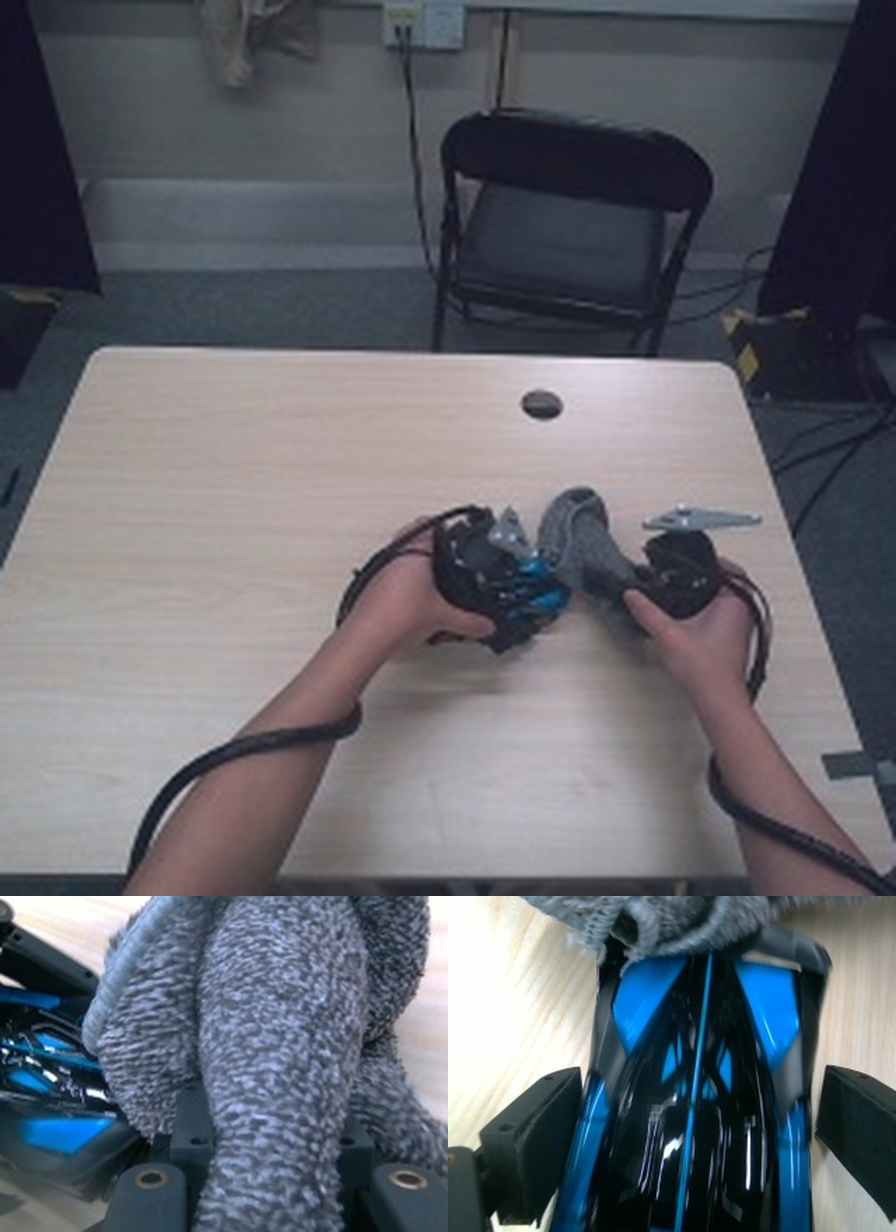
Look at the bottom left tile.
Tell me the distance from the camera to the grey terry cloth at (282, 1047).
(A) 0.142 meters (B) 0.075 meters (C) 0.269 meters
(B) 0.075 meters
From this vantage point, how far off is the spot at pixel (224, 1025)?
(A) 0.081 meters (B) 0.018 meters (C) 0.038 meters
(A) 0.081 meters
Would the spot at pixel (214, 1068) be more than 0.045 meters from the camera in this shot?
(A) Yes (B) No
(A) Yes
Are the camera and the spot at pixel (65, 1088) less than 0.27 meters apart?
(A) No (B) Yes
(B) Yes
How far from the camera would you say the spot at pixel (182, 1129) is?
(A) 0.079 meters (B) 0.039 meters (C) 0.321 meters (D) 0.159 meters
(A) 0.079 meters
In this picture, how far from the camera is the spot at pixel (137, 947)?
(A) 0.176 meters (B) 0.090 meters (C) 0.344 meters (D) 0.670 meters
(B) 0.090 meters
